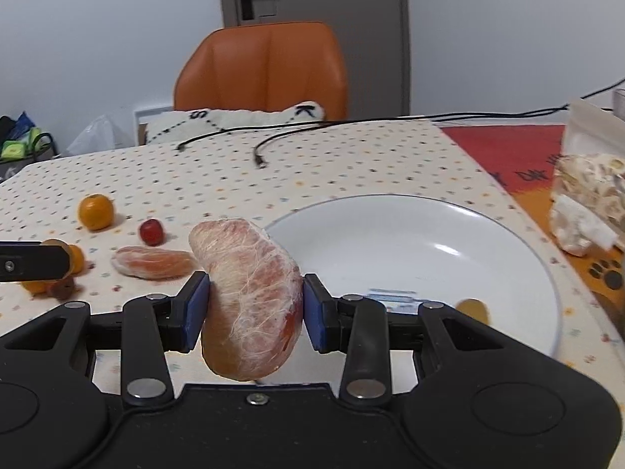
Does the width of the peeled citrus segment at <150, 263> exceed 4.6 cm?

nope

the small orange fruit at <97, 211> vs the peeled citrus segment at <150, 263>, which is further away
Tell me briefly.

The farther one is the small orange fruit.

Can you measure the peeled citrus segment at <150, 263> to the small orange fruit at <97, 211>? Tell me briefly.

I'd say 11.5 cm.

